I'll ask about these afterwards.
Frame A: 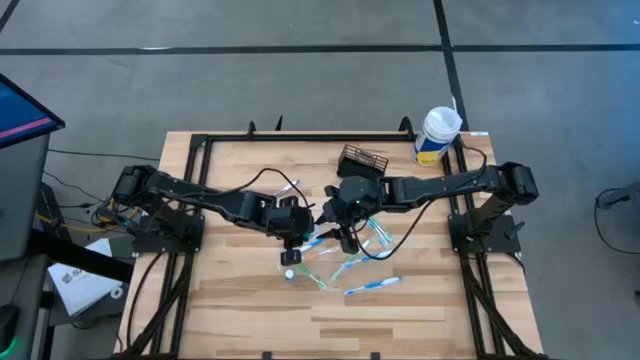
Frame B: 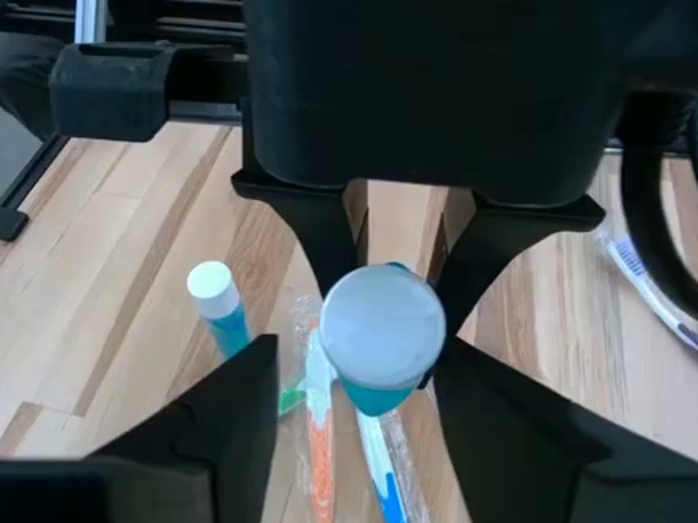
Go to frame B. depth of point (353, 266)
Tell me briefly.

The z-distance from the camera to point (353, 266) is 0.144m.

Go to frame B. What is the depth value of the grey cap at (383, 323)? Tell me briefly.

Relative to the camera, the grey cap at (383, 323) sits at a depth of 0.095m.

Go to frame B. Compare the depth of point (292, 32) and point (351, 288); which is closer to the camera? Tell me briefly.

Of point (351, 288) and point (292, 32), the one nearer the lens is point (292, 32).

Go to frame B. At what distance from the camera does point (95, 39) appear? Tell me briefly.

Looking through the camera, point (95, 39) is about 0.465m away.

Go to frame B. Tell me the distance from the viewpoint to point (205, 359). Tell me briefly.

Point (205, 359) is at a depth of 0.323m.

